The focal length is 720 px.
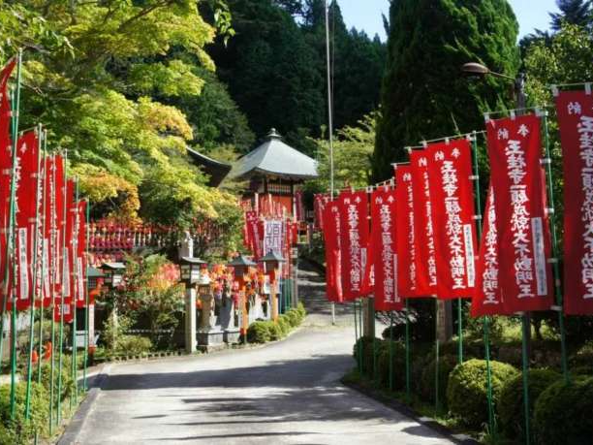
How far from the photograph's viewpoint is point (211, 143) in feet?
161

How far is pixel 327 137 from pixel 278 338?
1391 inches

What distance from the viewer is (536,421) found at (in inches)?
333

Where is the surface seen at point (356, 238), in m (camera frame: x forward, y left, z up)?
(17.39, -1.44, -0.37)

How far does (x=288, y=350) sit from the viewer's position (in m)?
25.8

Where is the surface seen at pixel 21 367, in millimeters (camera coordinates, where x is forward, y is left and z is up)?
(18677, 7136, -3776)

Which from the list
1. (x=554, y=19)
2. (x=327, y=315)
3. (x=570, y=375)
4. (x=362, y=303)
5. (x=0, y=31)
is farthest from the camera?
(x=554, y=19)

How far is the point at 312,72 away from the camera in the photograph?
207ft

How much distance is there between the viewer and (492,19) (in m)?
17.8

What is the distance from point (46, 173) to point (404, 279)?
21.2 ft

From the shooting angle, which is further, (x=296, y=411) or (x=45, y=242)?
(x=296, y=411)

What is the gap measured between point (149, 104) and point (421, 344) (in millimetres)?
9737

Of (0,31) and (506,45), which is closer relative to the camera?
(0,31)

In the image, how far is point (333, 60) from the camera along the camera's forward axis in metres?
63.2

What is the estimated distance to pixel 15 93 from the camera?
8.29 m

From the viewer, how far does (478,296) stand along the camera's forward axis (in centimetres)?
1004

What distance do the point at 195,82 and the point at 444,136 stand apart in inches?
297

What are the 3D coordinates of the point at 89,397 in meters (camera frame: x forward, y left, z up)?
(15.11, 4.34, -3.68)

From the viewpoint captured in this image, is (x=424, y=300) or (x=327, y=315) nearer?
(x=424, y=300)

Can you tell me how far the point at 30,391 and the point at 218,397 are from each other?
6.11 meters

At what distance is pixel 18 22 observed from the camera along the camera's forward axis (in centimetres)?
784

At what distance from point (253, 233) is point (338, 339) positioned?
6.83m

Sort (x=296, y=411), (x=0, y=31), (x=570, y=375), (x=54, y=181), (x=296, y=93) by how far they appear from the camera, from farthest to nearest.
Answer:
(x=296, y=93)
(x=296, y=411)
(x=54, y=181)
(x=570, y=375)
(x=0, y=31)
